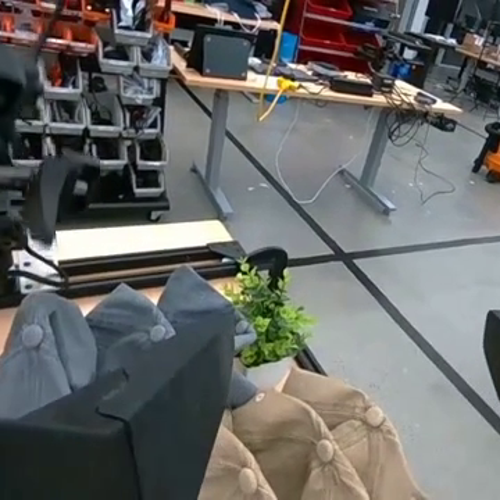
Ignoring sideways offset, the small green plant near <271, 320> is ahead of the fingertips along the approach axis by 0.360 metres.
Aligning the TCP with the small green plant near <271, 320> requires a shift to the left.
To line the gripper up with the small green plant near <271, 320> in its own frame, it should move 0.059 metres to the left and 0.196 metres down.
